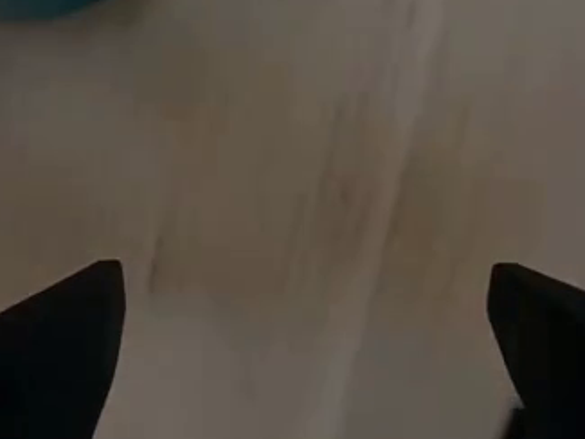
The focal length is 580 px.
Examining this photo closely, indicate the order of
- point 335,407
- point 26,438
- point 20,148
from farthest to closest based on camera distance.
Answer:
point 335,407
point 20,148
point 26,438

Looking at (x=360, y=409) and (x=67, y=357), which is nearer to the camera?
(x=67, y=357)

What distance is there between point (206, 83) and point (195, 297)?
0.044 meters

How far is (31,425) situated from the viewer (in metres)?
0.071

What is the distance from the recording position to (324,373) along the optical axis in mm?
130

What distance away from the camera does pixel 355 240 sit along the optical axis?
4.92 inches

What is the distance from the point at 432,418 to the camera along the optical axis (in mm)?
138

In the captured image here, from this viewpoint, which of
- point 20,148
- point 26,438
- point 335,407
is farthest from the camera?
point 335,407

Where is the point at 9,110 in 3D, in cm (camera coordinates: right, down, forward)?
(-5.4, -2.1, 10.7)

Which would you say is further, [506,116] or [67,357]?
[506,116]

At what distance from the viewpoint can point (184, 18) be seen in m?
0.109

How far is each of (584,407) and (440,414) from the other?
57 millimetres

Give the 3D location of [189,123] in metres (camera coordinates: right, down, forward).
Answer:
(-0.020, -0.019, 0.114)

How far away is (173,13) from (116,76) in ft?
0.054

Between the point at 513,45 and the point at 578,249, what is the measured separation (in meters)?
0.048

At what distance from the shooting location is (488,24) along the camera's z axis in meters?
0.120

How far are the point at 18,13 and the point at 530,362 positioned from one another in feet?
0.340

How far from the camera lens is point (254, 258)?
12.2 cm

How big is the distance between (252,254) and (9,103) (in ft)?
0.183

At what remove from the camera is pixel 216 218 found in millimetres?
119

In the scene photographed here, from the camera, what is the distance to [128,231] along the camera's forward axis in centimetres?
11.6

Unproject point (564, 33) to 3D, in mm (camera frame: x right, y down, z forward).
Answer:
(57, -39, 123)

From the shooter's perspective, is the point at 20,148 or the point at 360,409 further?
the point at 360,409
